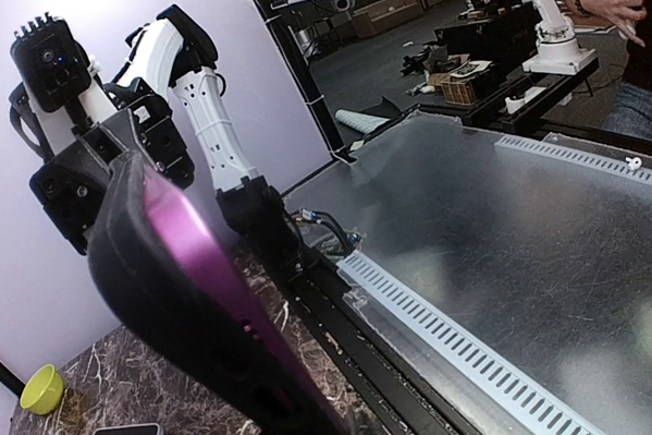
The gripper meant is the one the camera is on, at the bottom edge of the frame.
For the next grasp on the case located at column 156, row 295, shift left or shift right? Left, that's it.
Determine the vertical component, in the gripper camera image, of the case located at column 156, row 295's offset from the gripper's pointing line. Go 0.059 meters up.
